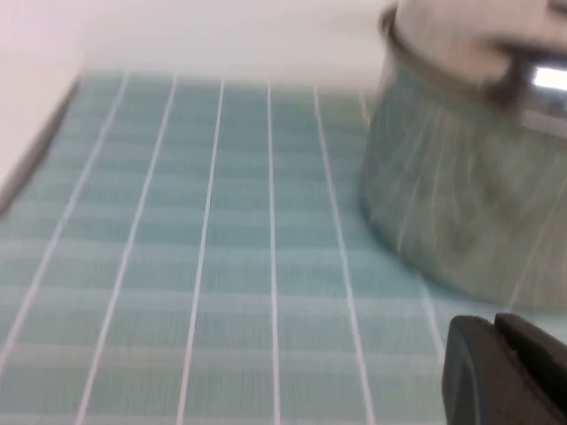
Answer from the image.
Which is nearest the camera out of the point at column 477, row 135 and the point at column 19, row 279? the point at column 477, row 135
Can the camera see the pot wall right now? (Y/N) Y
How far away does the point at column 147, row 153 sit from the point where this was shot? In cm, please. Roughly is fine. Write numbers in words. forty-eight centimetres
